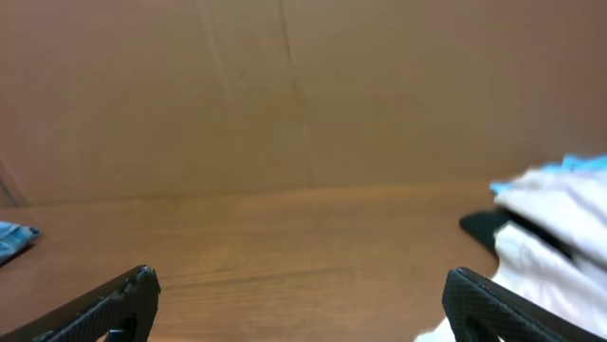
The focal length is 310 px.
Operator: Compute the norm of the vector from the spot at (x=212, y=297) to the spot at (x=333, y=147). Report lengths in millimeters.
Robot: My estimate is 357 millimeters.
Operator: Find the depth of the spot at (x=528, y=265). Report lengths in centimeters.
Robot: The camera is 32.3 centimeters from the spot at (x=528, y=265).
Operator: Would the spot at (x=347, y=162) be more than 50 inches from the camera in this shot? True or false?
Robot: false
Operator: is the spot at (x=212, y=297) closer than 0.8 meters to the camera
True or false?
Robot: true
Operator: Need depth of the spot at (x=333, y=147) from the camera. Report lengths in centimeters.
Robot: I'd say 62.6 centimeters.
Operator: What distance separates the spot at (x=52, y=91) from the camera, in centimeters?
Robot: Approximately 68.3 centimeters.
